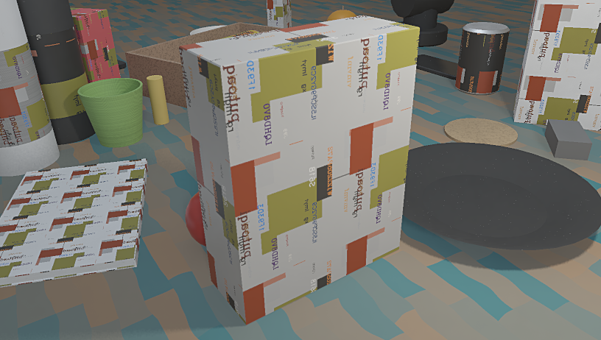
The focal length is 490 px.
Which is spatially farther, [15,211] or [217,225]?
[15,211]

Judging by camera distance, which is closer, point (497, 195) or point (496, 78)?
point (497, 195)

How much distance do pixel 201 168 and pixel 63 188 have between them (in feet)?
0.93

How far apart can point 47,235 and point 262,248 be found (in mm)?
252

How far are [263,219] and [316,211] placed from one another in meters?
0.05

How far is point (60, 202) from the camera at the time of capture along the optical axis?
0.53 m

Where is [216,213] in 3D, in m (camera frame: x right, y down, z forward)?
(-0.064, 0.033, 0.366)

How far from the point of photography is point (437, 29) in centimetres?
113.9

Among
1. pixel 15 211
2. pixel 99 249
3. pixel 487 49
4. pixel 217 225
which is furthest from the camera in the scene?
pixel 487 49

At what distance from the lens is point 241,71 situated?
0.966 feet

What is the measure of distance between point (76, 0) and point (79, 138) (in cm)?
145.7

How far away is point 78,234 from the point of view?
48.0cm

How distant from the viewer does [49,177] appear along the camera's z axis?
58.6cm

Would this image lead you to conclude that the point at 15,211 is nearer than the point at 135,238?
No

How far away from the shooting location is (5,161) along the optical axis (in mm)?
604

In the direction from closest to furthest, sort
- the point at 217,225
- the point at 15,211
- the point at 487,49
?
the point at 217,225, the point at 15,211, the point at 487,49

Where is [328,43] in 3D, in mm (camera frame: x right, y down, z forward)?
(19, -86, 329)

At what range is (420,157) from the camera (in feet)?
1.95

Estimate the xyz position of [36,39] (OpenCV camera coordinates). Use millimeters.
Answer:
(-342, -169, 626)

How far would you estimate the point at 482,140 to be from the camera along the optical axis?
67.0cm

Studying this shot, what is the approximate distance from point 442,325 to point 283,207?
157 millimetres

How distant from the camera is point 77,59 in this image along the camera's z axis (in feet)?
2.22

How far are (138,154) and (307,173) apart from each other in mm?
381
